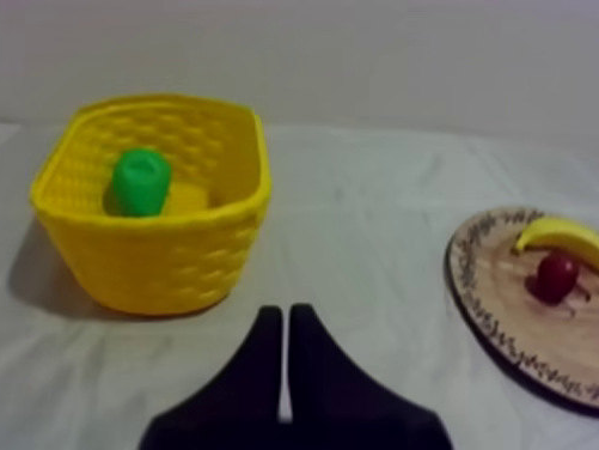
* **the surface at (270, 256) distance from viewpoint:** 45.7 centimetres
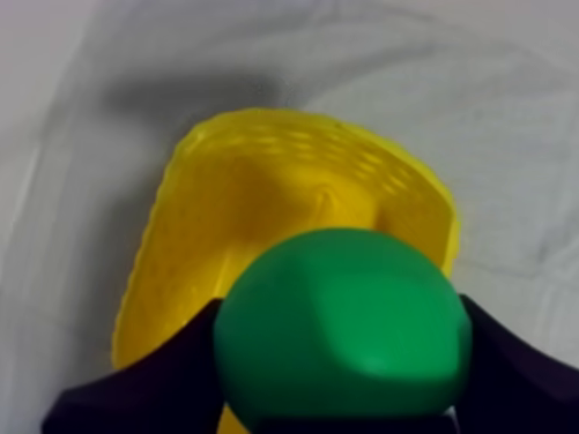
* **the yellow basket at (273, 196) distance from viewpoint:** 38.6 centimetres
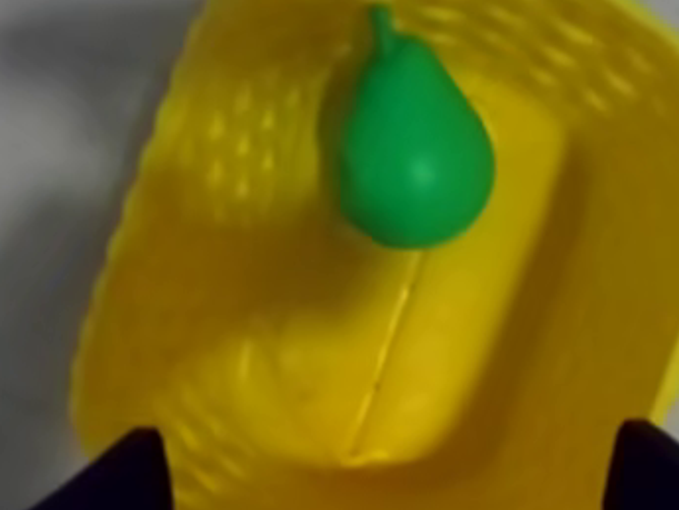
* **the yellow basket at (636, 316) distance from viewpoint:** 25.9 centimetres
